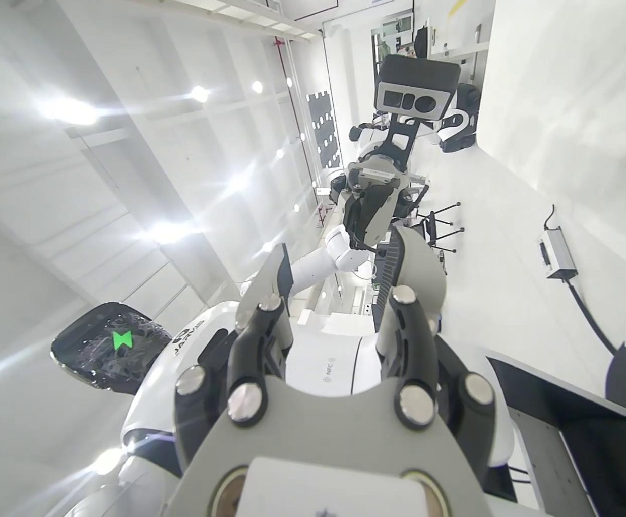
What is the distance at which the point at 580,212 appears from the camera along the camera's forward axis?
20.6 cm

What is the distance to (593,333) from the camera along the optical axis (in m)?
0.911

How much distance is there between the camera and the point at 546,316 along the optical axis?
1.237 meters

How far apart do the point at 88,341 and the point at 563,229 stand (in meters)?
1.880

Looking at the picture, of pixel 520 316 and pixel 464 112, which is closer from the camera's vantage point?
pixel 520 316

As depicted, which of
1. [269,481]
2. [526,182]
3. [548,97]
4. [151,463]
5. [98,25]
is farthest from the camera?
[98,25]

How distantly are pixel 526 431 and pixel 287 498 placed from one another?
0.630m

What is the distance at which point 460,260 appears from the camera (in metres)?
2.931

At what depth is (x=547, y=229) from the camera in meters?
1.119

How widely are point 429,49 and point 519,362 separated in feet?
8.193

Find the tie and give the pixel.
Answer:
(382, 252)

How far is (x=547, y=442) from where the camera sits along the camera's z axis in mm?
421

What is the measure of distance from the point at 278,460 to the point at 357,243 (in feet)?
0.542

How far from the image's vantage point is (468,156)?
2520 millimetres

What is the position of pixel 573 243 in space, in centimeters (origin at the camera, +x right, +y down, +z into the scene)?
(128.7, -7.5, 98.6)

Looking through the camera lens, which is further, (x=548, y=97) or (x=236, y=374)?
(x=548, y=97)

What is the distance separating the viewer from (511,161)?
334 millimetres

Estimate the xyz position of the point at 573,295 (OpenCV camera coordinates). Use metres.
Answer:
(1.298, 0.184, 1.014)
